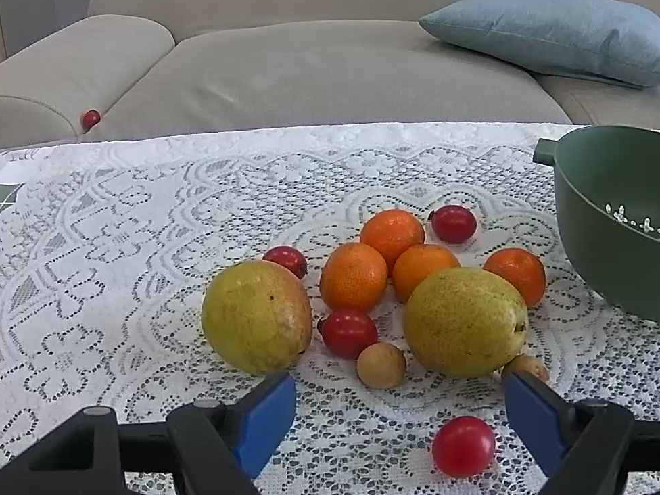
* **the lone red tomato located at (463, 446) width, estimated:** 0.032 m
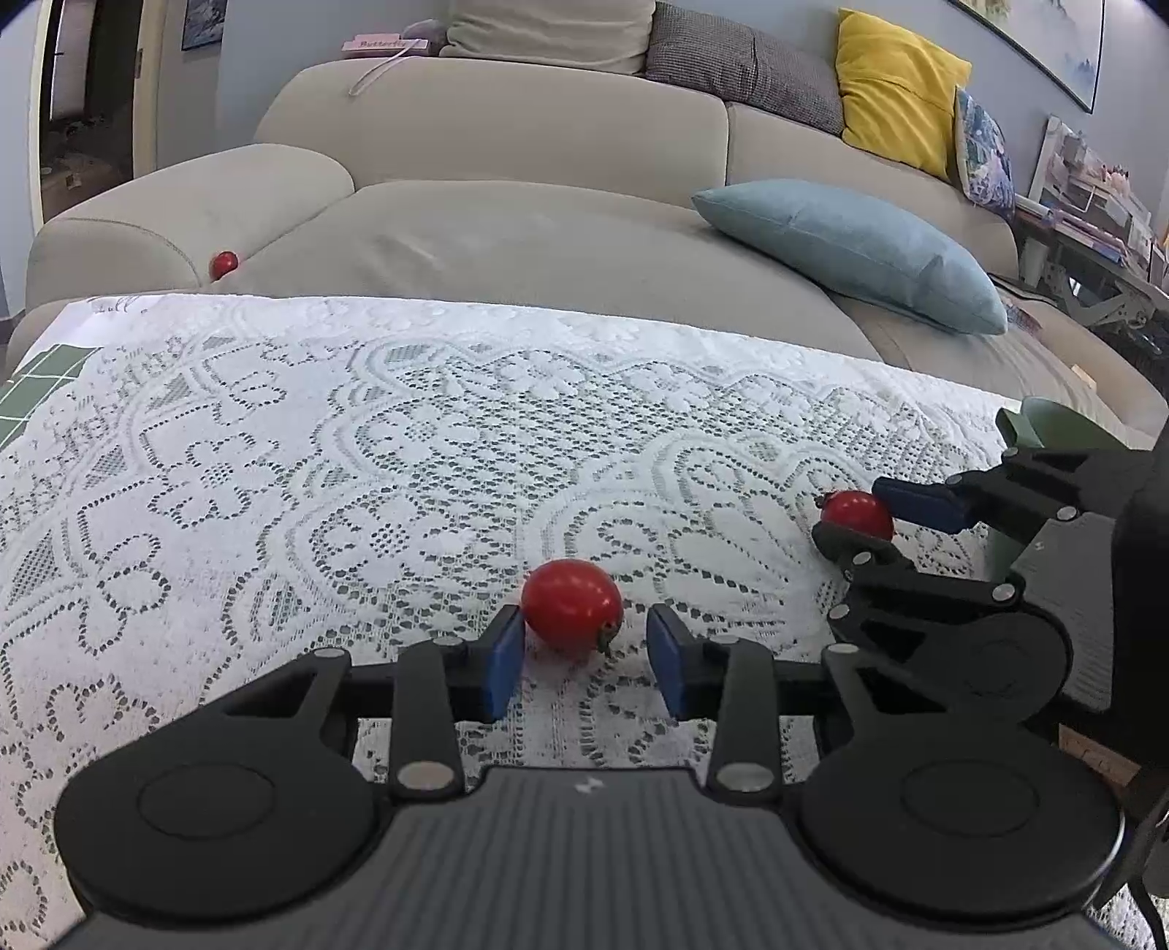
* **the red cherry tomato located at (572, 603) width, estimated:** 0.031 m
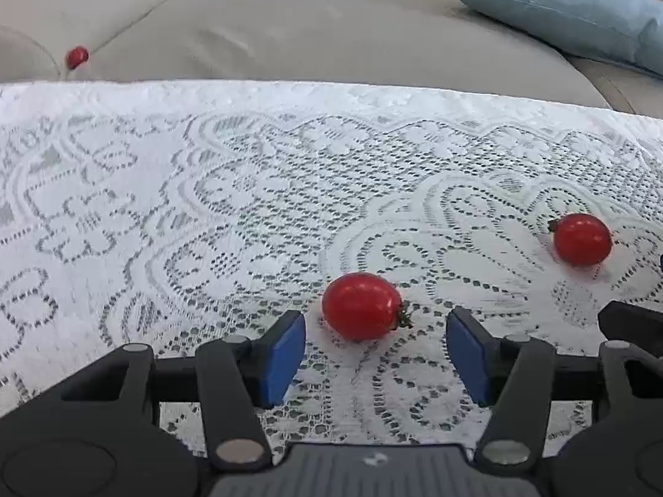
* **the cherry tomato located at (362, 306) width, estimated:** 0.033 m
